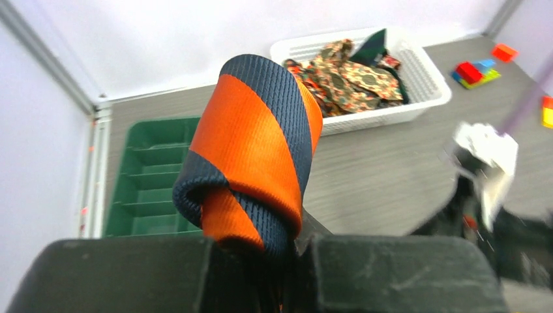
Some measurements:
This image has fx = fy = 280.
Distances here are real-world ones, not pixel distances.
Between the point at (231, 76) and the point at (231, 272), what's the distance? Roughly is fine.
Answer: 0.05 m
Is the point at (304, 113) out past 0.2 m from the camera? Write 1 for yes and 0 for no.
Answer: 0
The point at (231, 76) — depth? Roughly is fine.
Answer: 0.08 m
Using depth, how far is the point at (222, 46) from the point at (287, 45)? Roughly is fine.
Answer: 0.16 m
The point at (222, 46) vs the point at (495, 18): is the first one farther from the camera? Write 1 for yes and 0 for no.
Answer: 0
I want to know how far the point at (231, 272) is from the camera. Roughly is fine.
Answer: 0.05 m
From where this photo was taken, how far away is the point at (287, 45)? Roughly is fine.
Answer: 0.68 m
